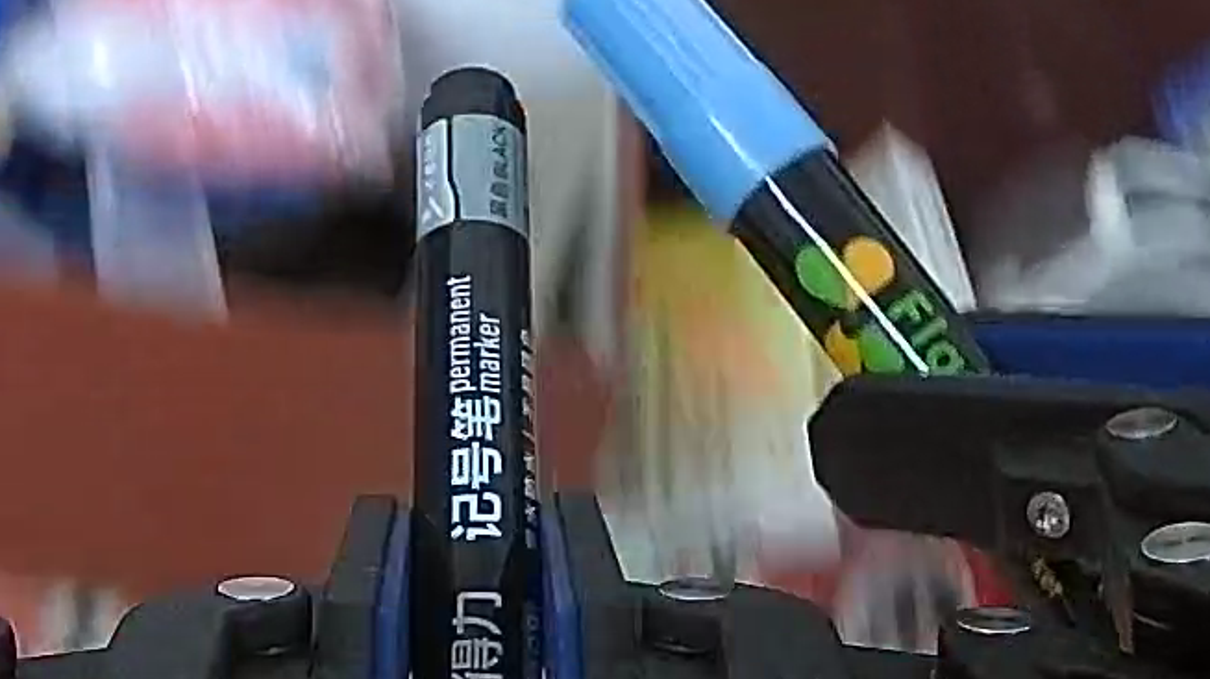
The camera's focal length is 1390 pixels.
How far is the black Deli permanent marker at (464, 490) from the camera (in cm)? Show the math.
Real size ≈ 1.3 cm
Edge pixels: (414, 491), (538, 489)
Size in the image = √((538 − 414)² + (491 − 489)²) = 124 px
Depth = focal length × real size ÷ size in the image = 1390 × 1.3 ÷ 124 = 14.6 cm
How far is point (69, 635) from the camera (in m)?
0.301
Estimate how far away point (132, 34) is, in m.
0.318
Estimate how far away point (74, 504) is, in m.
0.286
